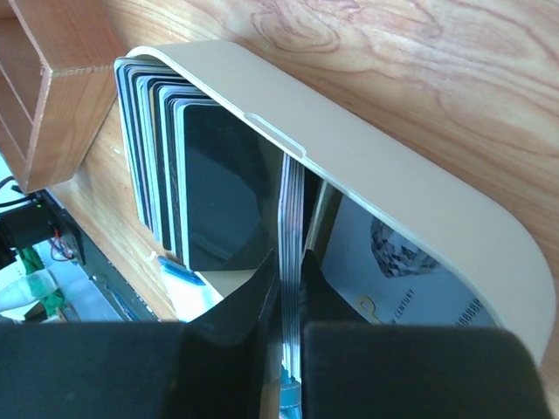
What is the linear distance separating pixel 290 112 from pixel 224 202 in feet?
0.183

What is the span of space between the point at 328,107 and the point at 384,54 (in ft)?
0.083

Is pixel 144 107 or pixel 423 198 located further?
pixel 144 107

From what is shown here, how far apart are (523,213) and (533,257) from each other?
0.014 m

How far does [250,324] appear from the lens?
3.00 inches

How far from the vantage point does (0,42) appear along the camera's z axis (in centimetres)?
28.3

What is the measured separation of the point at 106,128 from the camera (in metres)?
0.327

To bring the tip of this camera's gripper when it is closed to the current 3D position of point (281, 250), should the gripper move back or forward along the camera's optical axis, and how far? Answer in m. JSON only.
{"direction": "back", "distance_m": 0.030}

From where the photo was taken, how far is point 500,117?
102 mm

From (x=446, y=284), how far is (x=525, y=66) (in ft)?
0.202

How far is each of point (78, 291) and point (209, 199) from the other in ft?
2.483

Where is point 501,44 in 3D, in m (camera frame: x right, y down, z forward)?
(0.060, -0.044, 0.095)

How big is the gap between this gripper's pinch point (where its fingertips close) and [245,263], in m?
0.037

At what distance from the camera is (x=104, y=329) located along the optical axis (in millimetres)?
35

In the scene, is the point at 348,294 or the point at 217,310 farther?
the point at 348,294

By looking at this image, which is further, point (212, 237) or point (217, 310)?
point (212, 237)

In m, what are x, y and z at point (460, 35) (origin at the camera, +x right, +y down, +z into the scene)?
(0.052, -0.050, 0.102)

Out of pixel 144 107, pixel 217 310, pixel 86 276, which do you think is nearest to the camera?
pixel 217 310

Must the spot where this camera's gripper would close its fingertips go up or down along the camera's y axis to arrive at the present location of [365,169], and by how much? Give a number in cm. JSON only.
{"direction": "up", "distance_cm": 3.0}

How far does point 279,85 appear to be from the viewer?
0.448ft

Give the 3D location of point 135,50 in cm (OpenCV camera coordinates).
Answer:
(-5.5, -6.1, 14.7)

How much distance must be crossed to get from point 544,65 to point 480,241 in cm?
4.8

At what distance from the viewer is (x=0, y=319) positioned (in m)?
0.975

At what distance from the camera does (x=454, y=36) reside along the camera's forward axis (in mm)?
103

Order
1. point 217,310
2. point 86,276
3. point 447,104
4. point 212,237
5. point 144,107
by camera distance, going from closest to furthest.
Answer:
point 217,310
point 447,104
point 144,107
point 212,237
point 86,276

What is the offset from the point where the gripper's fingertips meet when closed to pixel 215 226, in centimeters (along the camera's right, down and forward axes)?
(-3.4, -1.1, 1.9)

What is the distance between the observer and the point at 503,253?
95mm
